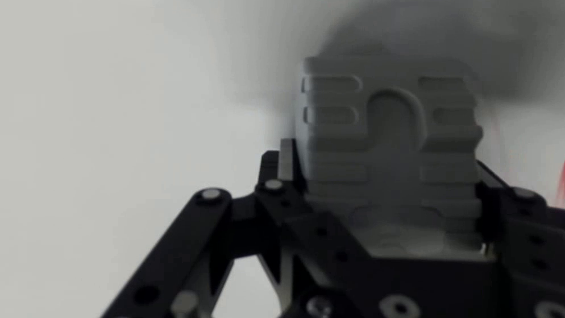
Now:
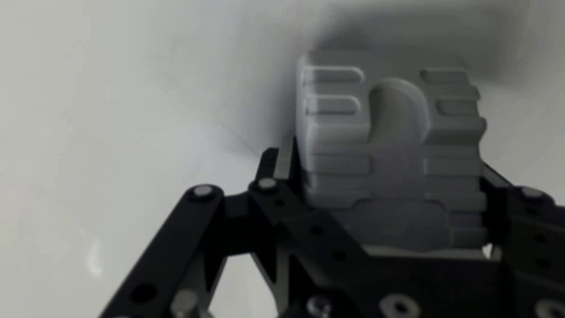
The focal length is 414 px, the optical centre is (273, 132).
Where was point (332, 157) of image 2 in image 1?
moved
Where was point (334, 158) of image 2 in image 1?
moved
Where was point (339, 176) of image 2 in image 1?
moved
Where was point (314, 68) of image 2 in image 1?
moved
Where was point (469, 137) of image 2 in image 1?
moved
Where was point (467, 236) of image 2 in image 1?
moved
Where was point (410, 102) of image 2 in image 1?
moved
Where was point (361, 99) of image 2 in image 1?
moved
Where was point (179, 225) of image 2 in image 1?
on the gripper
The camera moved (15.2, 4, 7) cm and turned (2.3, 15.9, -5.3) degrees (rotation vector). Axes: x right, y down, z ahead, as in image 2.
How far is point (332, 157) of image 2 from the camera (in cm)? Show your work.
Match in image 1: it moved, so can't triangulate
Depth by eye ~ 13.0 cm
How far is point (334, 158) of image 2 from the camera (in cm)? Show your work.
Match in image 1: it moved, so can't triangulate
Depth by eye ~ 13.0 cm
